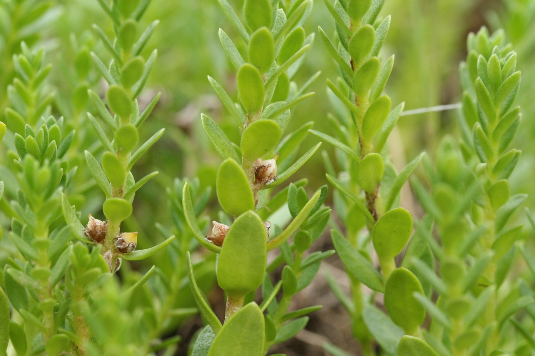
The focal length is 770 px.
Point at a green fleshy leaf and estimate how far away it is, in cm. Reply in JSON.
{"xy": [243, 256], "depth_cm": 9.1}
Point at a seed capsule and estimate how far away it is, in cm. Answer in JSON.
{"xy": [265, 171], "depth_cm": 9.6}
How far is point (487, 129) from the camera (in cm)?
10.4
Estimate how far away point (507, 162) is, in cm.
10.3
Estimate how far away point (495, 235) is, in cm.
10.8
